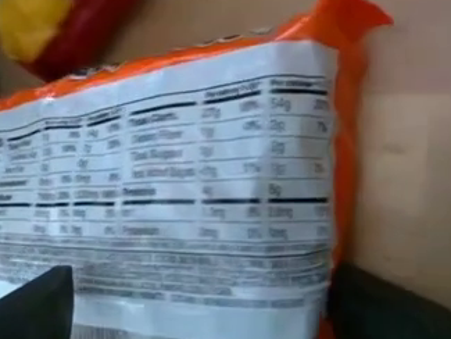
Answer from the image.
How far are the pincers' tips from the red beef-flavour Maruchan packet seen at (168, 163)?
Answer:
31 mm
